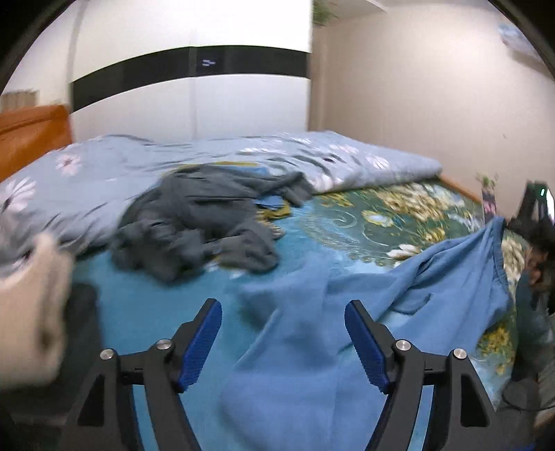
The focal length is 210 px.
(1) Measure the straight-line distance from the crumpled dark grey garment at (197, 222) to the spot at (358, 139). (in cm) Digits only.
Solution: 285.2
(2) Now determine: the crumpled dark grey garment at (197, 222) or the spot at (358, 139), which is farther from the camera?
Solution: spot at (358, 139)
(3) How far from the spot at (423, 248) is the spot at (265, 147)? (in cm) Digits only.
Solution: 86.3
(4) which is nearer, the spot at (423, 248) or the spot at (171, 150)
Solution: spot at (423, 248)
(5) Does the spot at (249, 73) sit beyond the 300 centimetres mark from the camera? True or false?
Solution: false
